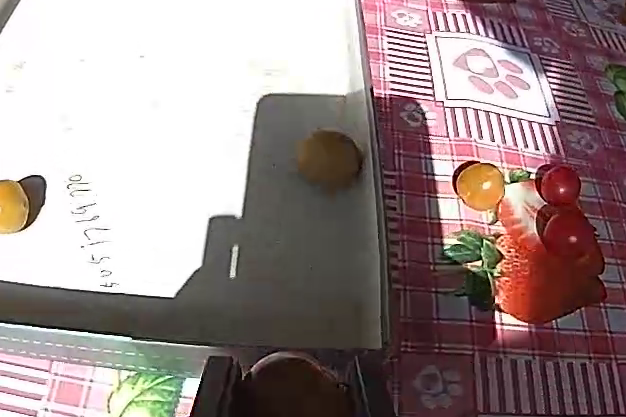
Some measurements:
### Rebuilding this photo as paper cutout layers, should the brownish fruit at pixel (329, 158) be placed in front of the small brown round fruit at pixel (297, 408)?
no

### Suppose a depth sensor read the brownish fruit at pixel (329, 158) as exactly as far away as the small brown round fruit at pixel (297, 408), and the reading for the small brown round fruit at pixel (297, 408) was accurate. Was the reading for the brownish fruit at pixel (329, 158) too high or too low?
too low

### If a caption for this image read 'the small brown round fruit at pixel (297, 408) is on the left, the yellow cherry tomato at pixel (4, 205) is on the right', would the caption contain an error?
yes

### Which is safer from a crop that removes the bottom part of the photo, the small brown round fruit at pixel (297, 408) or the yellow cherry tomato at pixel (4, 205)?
the yellow cherry tomato

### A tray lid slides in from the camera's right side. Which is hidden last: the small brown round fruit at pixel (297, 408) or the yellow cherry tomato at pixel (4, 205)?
the yellow cherry tomato

